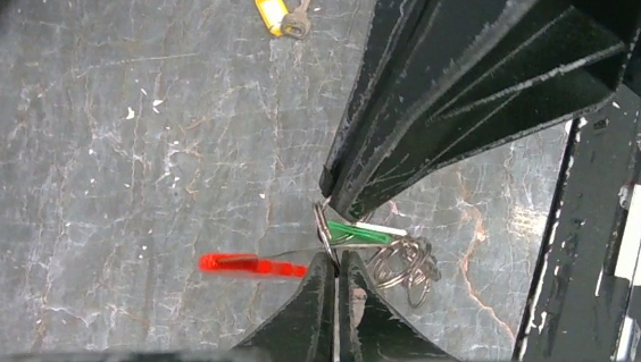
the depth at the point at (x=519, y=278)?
Around 34.3 cm.
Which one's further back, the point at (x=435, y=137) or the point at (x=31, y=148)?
The point at (x=31, y=148).
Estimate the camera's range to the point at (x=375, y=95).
Around 11.2 cm.
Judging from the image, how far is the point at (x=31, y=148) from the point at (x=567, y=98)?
Around 44.4 cm.
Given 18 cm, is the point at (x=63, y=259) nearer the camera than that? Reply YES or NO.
NO.
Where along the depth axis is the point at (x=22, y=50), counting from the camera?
Around 46.6 cm.
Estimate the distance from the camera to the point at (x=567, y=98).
Around 12.6 cm.
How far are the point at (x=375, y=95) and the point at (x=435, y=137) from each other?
Around 2.2 cm.
